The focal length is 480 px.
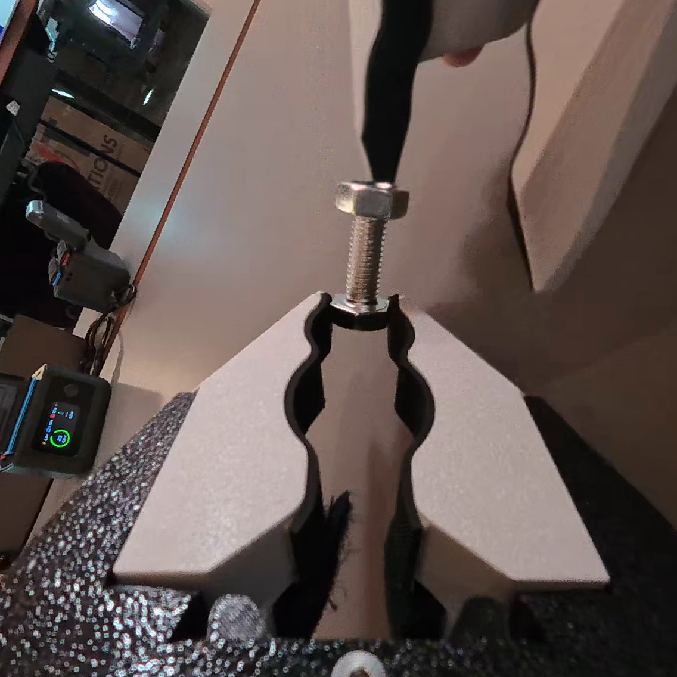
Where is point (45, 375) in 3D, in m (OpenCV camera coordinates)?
(-0.211, 0.028, 0.356)

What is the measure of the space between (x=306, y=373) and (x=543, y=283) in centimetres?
5.4

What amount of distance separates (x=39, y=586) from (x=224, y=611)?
0.082 ft

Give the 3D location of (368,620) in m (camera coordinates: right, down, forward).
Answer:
(0.009, 0.082, 0.137)

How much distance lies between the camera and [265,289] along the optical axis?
25.2 centimetres

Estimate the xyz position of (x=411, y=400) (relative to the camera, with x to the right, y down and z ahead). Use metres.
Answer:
(0.016, 0.013, 0.102)

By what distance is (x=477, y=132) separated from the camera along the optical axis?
172 millimetres

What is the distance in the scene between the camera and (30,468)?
1.107 ft

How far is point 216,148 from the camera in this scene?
0.396 m

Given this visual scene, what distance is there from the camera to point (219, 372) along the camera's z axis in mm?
102

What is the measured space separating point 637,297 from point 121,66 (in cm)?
424.8

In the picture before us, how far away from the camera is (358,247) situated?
0.129 metres

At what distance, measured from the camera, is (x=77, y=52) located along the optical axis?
11.069ft

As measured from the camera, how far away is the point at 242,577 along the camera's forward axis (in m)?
0.065

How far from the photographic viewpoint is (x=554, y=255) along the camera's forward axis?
97 millimetres
